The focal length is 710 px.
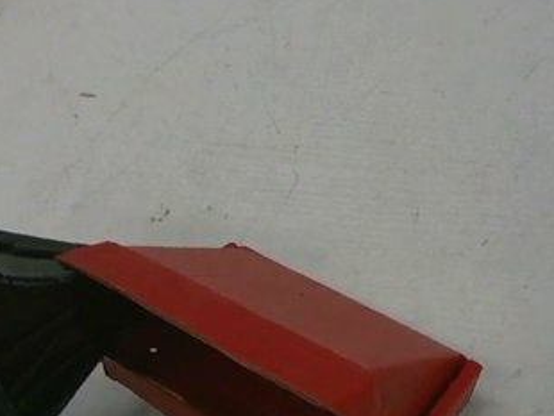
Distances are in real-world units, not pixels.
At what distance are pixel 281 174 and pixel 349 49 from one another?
0.093 m

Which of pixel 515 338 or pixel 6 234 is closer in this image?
pixel 6 234

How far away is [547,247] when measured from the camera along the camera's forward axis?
1.028 feet

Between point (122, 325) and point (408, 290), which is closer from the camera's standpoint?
point (122, 325)

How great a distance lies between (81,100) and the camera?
1.453 feet

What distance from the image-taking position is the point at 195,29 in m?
0.452

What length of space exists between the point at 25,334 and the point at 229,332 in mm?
75

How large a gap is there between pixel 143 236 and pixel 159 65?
0.124m

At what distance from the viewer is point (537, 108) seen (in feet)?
1.162

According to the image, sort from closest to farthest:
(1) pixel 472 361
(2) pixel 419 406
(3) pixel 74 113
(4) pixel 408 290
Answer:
(2) pixel 419 406 < (1) pixel 472 361 < (4) pixel 408 290 < (3) pixel 74 113

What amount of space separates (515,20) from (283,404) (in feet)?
0.846

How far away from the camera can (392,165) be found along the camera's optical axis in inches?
14.14

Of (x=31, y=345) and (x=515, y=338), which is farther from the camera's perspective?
(x=515, y=338)

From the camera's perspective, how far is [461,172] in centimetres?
34.6

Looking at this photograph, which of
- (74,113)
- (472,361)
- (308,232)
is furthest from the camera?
(74,113)

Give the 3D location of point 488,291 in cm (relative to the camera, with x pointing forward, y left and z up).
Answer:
(31.0, -9.5, -3.8)

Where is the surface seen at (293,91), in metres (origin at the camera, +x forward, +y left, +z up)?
(0.402, -0.010, 0.067)

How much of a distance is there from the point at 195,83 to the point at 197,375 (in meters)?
0.207

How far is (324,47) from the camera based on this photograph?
0.415 metres

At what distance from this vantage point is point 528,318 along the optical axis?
0.982ft

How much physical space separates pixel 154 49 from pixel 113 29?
4.0 centimetres

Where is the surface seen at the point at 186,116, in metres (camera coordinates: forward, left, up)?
(0.413, 0.052, 0.053)

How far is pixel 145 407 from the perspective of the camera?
0.324 metres
